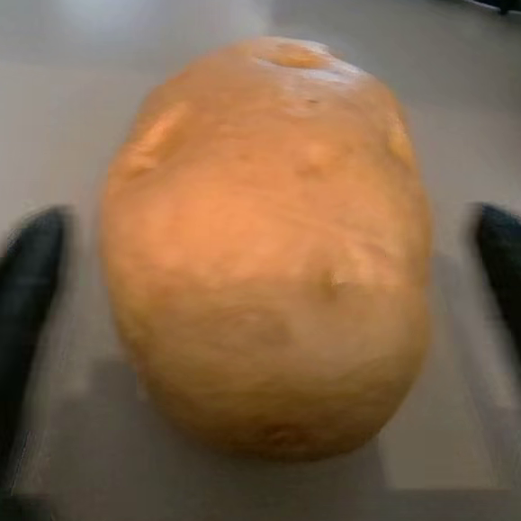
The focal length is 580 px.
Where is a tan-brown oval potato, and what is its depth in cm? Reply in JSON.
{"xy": [264, 234], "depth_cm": 8.0}
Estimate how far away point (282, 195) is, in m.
0.081
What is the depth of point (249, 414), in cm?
8.5
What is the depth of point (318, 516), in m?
0.102
